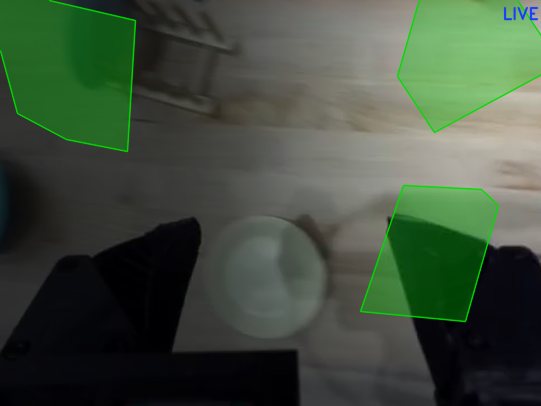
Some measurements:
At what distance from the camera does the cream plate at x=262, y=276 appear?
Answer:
39.6 cm or so.
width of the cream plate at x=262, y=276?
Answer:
It measures about 12.3 cm.
